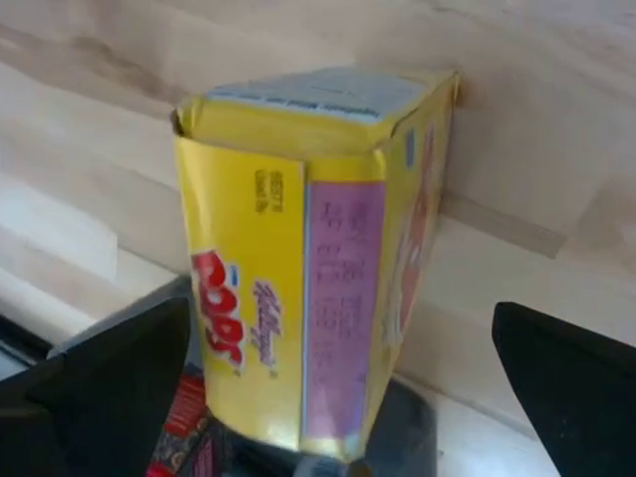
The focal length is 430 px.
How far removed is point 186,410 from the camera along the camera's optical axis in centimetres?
23.6

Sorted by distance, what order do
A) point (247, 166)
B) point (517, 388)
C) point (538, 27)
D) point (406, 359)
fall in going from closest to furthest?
point (247, 166)
point (517, 388)
point (538, 27)
point (406, 359)

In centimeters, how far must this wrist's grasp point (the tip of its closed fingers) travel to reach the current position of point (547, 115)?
11.4

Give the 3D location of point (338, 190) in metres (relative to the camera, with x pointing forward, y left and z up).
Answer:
(0.066, -0.003, 0.007)

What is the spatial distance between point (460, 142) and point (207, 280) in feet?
0.43

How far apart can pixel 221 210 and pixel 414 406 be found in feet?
0.63

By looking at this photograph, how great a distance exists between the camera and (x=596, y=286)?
17.9 centimetres

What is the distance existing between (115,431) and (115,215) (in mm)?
210

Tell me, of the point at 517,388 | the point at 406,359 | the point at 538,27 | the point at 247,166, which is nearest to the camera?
the point at 247,166

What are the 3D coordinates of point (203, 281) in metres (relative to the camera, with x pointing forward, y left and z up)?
(0.080, 0.022, -0.008)

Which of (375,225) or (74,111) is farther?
(74,111)

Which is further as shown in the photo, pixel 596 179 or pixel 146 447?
pixel 596 179

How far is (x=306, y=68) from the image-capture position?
7.22 inches

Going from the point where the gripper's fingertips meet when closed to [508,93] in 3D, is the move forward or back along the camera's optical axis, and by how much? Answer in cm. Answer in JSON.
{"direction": "forward", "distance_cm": 5.3}

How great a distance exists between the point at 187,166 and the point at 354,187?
0.03 m

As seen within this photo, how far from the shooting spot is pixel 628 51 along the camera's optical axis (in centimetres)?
14.6

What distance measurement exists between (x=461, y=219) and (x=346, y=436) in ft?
0.41

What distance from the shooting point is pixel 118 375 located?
0.07 m

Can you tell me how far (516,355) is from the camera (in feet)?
0.32

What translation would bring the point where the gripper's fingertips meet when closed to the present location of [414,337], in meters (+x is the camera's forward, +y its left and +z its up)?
(0.109, -0.042, -0.030)

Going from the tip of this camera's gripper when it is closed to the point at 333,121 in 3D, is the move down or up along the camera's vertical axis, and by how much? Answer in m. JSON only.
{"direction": "up", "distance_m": 0.039}

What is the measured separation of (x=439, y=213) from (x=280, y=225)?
13.4cm

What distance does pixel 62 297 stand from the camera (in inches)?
12.16

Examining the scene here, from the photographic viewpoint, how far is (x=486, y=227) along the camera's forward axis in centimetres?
18.5

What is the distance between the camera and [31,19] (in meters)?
0.22

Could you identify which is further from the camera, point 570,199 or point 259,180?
point 570,199

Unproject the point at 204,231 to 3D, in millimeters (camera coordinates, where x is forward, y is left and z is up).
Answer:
(75, 20, 1)
